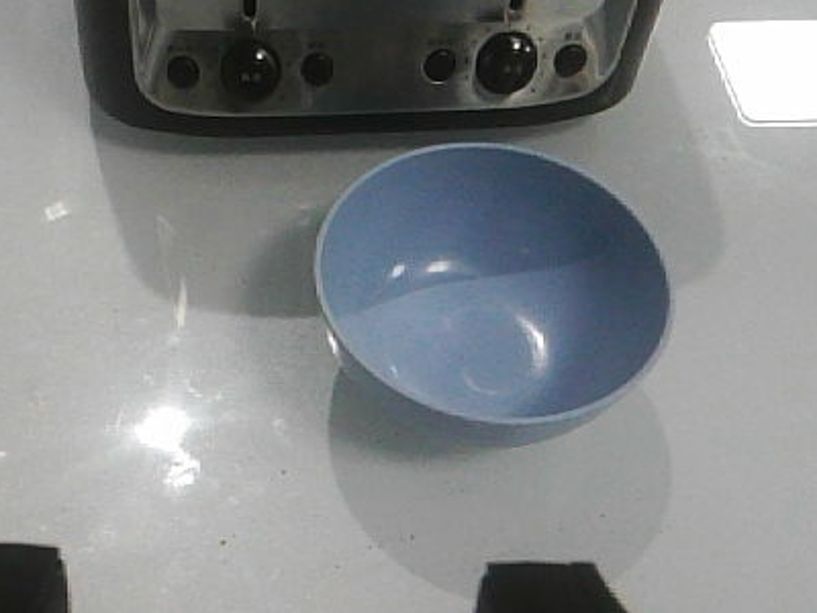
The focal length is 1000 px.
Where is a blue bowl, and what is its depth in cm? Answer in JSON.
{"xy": [495, 291], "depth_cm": 43.5}
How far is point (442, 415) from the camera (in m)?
0.347
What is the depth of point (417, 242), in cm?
43.2
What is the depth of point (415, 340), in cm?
42.6
